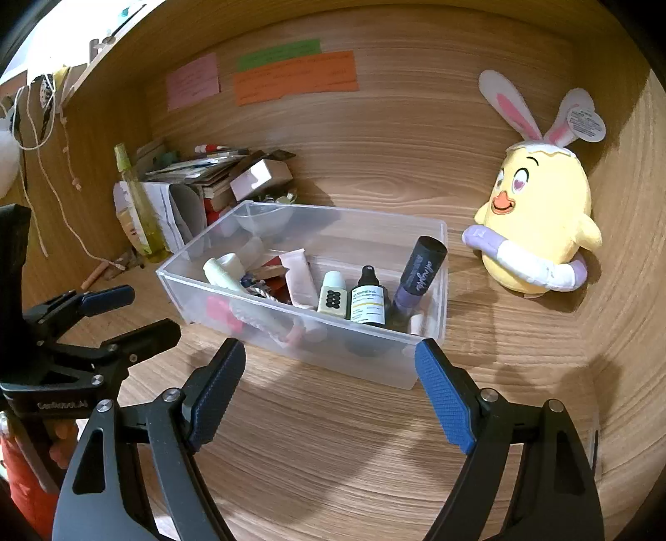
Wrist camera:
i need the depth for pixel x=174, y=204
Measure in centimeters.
31.0 centimeters or so.
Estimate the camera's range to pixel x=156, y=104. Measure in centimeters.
Estimated at 37.0 centimeters.
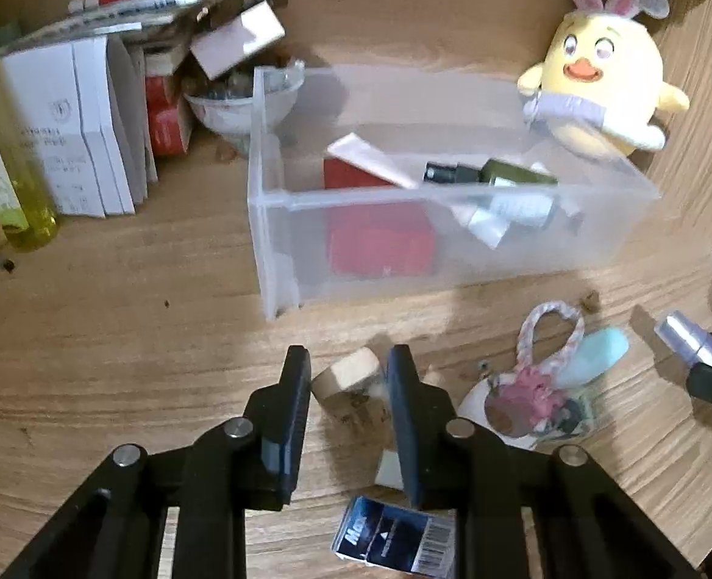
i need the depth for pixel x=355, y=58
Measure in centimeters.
34.0 centimeters or so.
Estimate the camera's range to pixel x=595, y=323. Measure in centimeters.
Estimated at 20.9 centimeters.
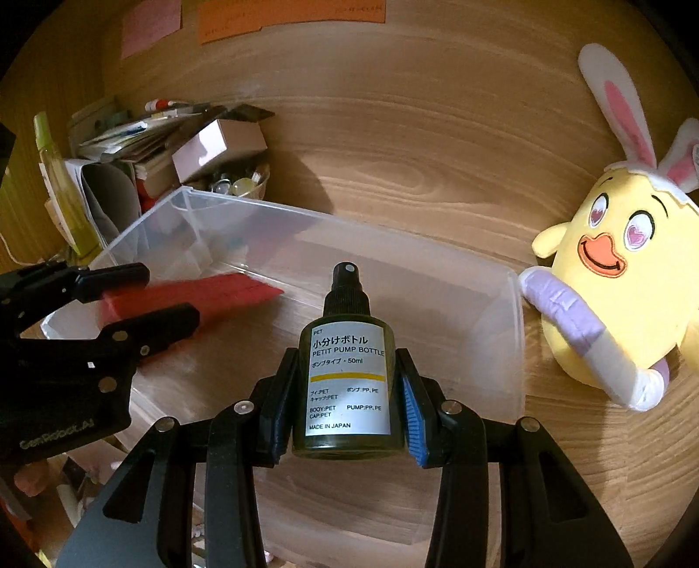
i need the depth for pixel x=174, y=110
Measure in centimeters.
19.6 centimeters or so.
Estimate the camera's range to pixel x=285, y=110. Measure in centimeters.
Estimated at 22.4 centimeters.
